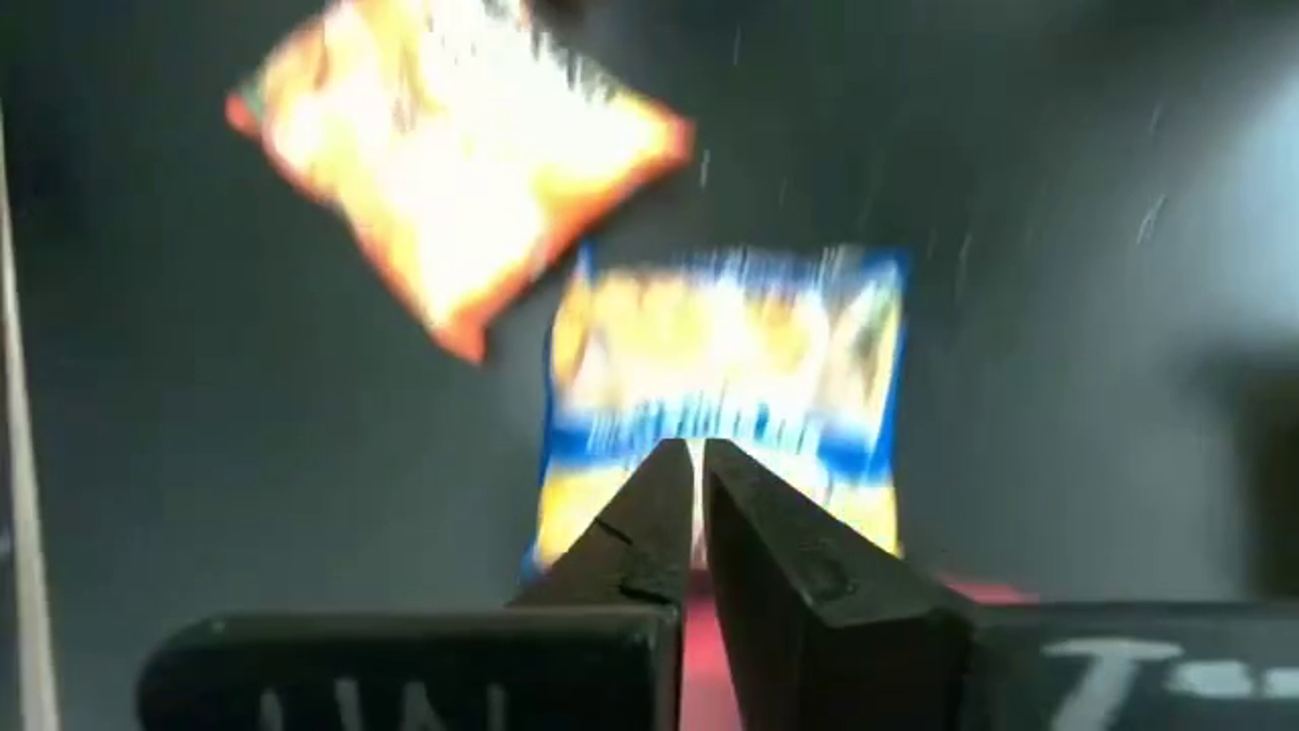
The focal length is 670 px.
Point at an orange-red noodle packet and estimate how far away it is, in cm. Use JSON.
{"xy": [421, 108], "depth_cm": 24.2}
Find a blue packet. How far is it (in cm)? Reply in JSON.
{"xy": [733, 344], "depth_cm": 23.2}
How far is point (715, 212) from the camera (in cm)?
27.0
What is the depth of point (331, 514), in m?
0.27
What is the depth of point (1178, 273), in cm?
26.6
